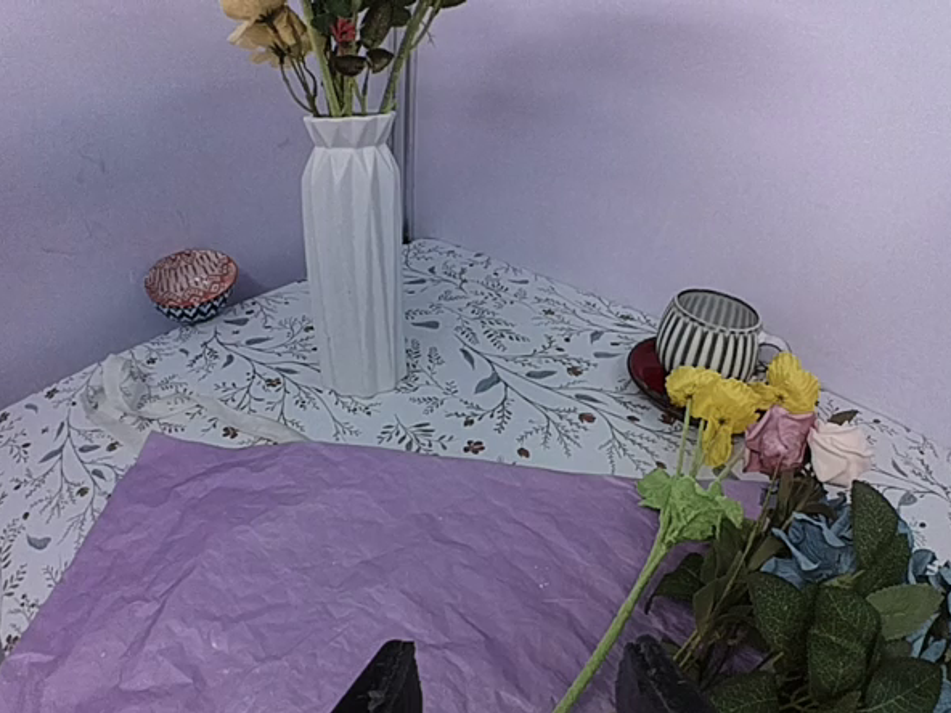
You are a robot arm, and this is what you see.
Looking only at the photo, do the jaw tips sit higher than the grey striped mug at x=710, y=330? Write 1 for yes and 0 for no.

0.

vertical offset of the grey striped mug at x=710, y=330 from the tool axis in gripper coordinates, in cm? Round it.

The gripper should go 6 centimeters down.

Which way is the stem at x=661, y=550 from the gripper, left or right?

right

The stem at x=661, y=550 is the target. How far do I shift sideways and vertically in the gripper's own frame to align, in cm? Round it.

It's 9 centimeters right and 14 centimeters down.

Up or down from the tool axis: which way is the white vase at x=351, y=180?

It's up.

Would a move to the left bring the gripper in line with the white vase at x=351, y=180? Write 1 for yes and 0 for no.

1

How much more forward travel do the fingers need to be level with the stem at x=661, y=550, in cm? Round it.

18 centimeters forward.

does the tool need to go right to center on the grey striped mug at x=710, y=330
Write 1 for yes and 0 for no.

1

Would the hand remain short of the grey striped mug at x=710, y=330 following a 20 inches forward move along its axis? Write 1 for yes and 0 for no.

0

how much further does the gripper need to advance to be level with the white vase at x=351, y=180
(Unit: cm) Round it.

Estimated 34 centimeters.

